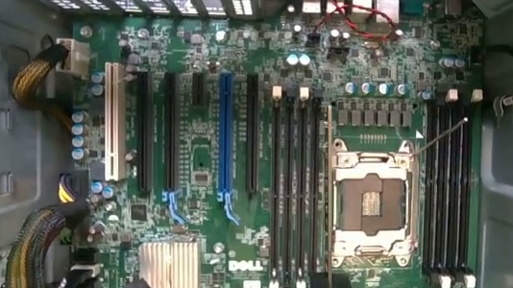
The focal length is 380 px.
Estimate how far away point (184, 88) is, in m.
0.29
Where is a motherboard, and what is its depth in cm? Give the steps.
Pixel: (202, 149)
Endpoints: (91, 192), (476, 187)
Apparent span = sqrt((476 - 91)^2 + (192 - 187)^2) = 385 px
Physical span ≈ 30.5 cm
Distance from the camera = focal length * physical span / apparent span = 380 * 30.5 / 385 = 30.1 cm
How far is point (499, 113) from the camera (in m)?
0.29
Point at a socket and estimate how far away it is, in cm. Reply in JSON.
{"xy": [371, 201], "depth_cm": 30.6}
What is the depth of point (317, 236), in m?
0.30
